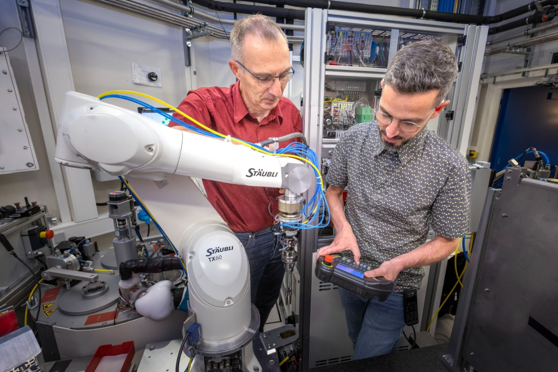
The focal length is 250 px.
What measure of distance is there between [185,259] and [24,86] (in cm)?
227

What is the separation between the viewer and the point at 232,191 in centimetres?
110

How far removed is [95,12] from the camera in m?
2.09

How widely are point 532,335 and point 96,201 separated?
2.92 metres

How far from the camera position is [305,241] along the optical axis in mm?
1436

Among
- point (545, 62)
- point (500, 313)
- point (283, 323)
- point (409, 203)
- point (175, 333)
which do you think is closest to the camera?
point (500, 313)

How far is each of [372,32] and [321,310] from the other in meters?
1.81

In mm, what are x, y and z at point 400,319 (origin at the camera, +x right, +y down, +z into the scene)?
(503, 554, 1020)

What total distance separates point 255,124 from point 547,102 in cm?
331

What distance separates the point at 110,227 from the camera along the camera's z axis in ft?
7.82

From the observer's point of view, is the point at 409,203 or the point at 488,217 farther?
the point at 409,203

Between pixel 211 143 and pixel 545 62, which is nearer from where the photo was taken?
pixel 211 143

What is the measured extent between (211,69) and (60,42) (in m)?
1.41

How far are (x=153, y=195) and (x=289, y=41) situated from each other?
256 cm

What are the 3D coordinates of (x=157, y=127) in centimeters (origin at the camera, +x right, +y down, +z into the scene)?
(-24, -12, 50)

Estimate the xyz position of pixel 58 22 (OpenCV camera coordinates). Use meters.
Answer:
(-1.66, -1.23, 1.85)

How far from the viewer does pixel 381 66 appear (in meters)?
1.78

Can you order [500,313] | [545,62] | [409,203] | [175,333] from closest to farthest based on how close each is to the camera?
[500,313] → [409,203] → [175,333] → [545,62]

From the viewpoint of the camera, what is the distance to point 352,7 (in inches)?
91.8

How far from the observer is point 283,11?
245 cm

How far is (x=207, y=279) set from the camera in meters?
0.55

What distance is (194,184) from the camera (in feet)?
2.19

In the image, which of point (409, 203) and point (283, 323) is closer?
point (409, 203)
